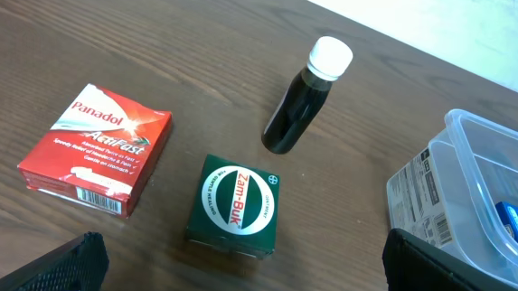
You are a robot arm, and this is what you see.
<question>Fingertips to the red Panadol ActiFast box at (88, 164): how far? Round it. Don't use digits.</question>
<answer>Fourteen centimetres</answer>
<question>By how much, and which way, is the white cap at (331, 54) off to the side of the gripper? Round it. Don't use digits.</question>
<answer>Right by seven centimetres</answer>
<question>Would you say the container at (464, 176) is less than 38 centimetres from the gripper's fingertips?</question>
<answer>Yep</answer>
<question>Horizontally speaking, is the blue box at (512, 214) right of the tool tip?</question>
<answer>Yep</answer>
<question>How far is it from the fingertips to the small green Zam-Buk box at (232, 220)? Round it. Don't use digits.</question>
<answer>Eleven centimetres</answer>
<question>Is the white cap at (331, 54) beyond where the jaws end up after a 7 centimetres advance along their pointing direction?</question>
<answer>Yep</answer>
